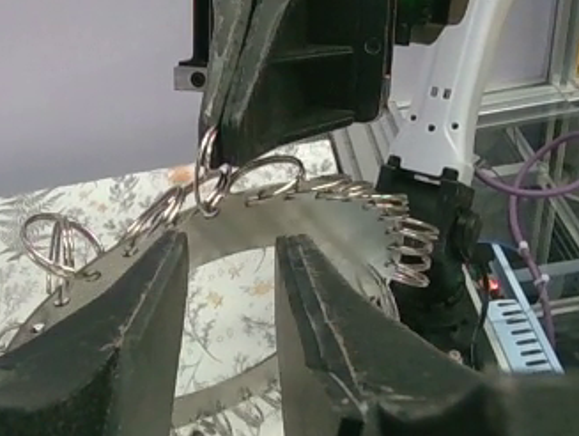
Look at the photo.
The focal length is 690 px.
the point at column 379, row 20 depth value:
22.7 centimetres
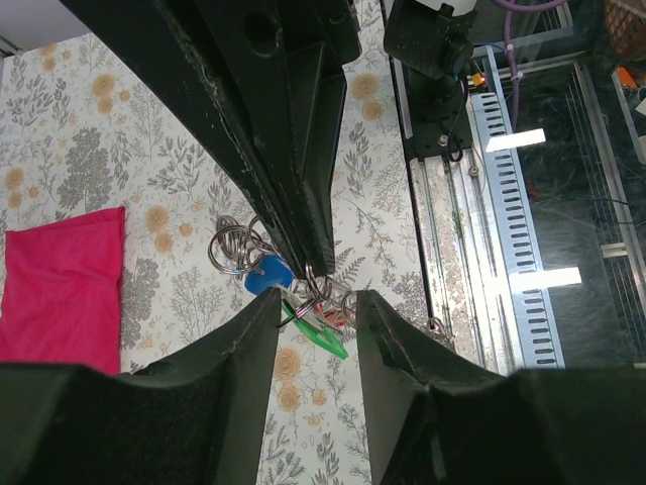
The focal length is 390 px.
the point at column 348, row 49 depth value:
14.6 centimetres
